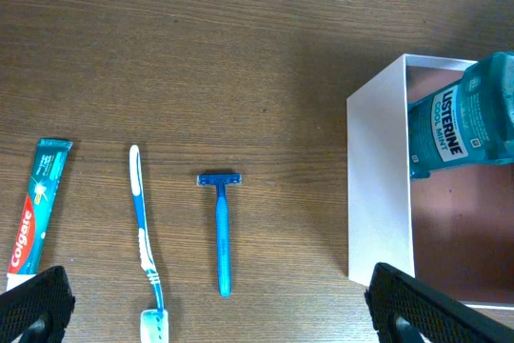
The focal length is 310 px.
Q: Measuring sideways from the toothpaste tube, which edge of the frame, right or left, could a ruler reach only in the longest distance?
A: Right.
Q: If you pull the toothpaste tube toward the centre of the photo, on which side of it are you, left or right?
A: Right.
